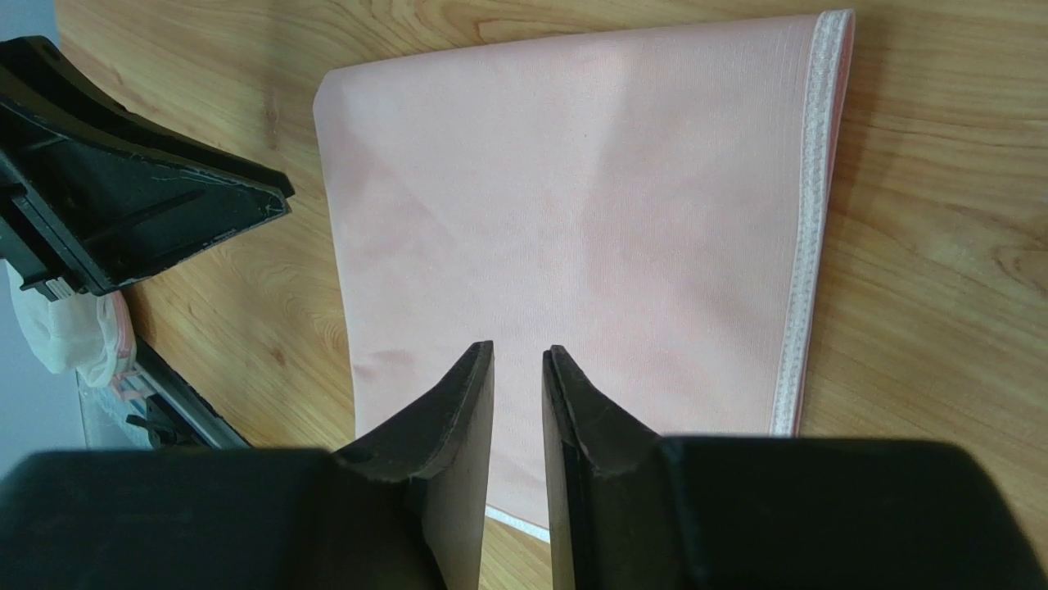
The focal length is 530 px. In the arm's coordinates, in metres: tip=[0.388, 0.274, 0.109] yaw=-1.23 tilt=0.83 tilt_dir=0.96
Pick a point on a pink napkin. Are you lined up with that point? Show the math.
Pink napkin: pixel (576, 177)
Going straight down, the gripper lands at: (635, 289)
Offset right in the picture ≈ -0.028 m
Offset up in the picture ≈ 0.047 m
Picture right, in the arm's axes = (cos(yaw), sin(yaw)) = (cos(-1.23), sin(-1.23)) = (0.334, -0.942)
Picture up, in the arm's axes = (-sin(yaw), cos(yaw)) = (0.942, 0.334)
Move = offset right * picture right + offset up * picture up = -0.028 * (0.334, -0.942) + 0.047 * (0.942, 0.334) = (0.035, 0.042) m
New position = tip + move = (0.388, 0.274) + (0.035, 0.042) = (0.423, 0.316) m
Distance to move = sqrt(0.035^2 + 0.042^2) = 0.055 m
Lined up (within 0.02 m)? 0.055 >= 0.02, so no
